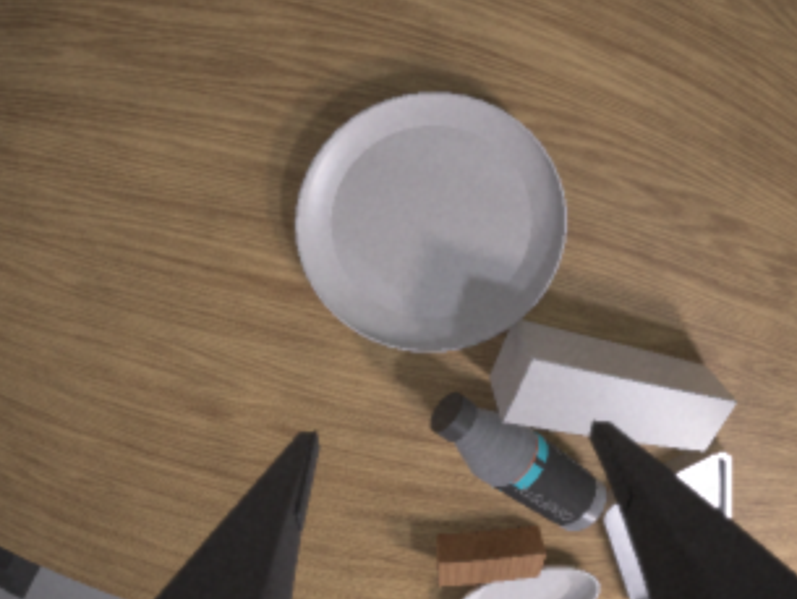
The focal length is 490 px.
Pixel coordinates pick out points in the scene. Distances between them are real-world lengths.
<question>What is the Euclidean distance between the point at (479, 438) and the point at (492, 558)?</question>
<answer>roughly 149 mm</answer>
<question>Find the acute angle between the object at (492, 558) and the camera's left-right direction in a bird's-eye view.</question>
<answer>roughly 2°</answer>
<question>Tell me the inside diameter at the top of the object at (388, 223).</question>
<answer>roughly 147 mm</answer>
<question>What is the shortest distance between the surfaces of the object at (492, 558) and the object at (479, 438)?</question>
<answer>roughly 37 mm</answer>
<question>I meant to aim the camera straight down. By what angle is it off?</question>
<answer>roughly 25°</answer>
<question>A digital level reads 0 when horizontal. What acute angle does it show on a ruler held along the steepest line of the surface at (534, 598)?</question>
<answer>roughly 2°</answer>
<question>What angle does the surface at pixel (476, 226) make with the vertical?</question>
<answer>roughly 90°</answer>
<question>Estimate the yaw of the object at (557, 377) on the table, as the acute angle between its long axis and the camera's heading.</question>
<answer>roughly 75°</answer>
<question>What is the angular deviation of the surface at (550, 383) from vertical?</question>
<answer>roughly 90°</answer>
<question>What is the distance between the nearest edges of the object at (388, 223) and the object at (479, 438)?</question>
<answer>roughly 30 mm</answer>
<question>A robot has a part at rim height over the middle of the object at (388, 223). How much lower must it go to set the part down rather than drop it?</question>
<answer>roughly 11 mm</answer>
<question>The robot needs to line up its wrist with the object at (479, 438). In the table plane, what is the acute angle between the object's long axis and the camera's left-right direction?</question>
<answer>roughly 42°</answer>
